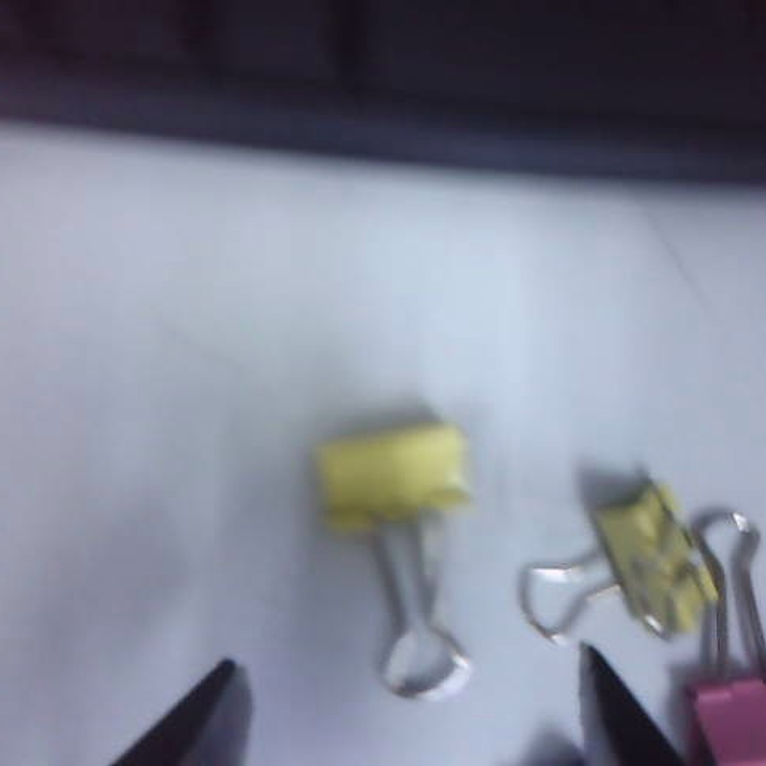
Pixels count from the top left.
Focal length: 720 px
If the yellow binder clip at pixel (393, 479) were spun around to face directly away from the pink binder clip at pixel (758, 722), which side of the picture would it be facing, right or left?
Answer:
left
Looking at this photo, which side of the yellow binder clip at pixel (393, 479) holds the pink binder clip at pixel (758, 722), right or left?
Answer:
right
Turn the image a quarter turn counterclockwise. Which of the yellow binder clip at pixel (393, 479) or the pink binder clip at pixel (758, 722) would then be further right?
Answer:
the pink binder clip
